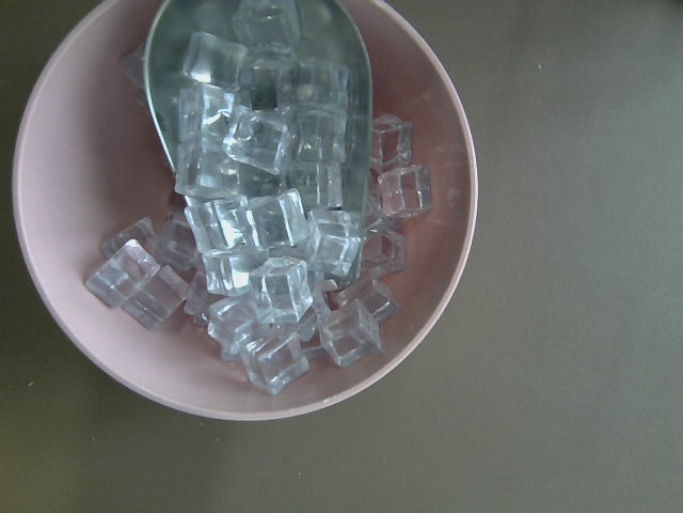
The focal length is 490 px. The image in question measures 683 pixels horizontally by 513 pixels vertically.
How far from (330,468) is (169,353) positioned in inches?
5.35

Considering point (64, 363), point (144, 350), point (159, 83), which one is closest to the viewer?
point (159, 83)

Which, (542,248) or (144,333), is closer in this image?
(144,333)

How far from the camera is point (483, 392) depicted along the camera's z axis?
318 mm

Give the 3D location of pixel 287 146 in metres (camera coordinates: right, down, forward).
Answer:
(-0.024, -0.047, 0.215)

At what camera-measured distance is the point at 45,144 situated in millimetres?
220

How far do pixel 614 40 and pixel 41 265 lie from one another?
0.348 meters

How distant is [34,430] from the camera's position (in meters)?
0.311

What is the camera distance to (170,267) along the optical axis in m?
0.250

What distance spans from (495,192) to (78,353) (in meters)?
0.282

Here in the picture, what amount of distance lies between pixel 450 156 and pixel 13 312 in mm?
282

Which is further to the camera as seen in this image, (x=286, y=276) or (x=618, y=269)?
(x=618, y=269)

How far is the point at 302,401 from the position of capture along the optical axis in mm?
221

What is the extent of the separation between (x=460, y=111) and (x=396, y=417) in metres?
0.197

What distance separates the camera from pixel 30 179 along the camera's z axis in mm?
215

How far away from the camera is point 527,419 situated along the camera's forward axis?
31.9cm

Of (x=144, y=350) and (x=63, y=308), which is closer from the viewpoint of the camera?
(x=63, y=308)

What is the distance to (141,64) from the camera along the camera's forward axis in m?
0.239

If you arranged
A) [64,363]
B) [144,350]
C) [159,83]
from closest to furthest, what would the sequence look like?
1. [159,83]
2. [144,350]
3. [64,363]

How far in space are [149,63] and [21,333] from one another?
20.4 centimetres

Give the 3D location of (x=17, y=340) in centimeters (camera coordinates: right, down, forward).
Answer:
(-20.5, 5.4, 31.0)

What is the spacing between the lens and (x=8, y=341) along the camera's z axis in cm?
30.9

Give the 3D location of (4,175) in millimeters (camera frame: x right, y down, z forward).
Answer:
(-210, -49, 306)
